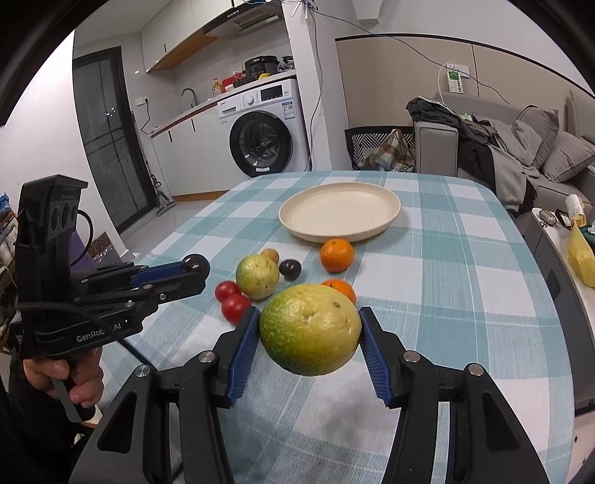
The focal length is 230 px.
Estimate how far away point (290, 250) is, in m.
0.337
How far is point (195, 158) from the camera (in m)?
1.855
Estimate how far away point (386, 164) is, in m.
1.524
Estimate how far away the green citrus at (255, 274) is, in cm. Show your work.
Real size ≈ 4.9 cm
Opposite edges: (238, 266), (276, 285)
Size in the image = √((276 − 238)² + (285 − 266)²) = 42 px
Distance from the camera = focal length × real size ÷ size in the image = 230 × 4.9 ÷ 42 = 26.8 cm
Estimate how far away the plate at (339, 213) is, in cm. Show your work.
Real size ≈ 20.7 cm
Opposite edges: (278, 216), (400, 209)
Size in the image = √((400 − 278)² + (216 − 209)²) = 122 px
Distance from the camera = focal length × real size ÷ size in the image = 230 × 20.7 ÷ 122 = 39.0 cm
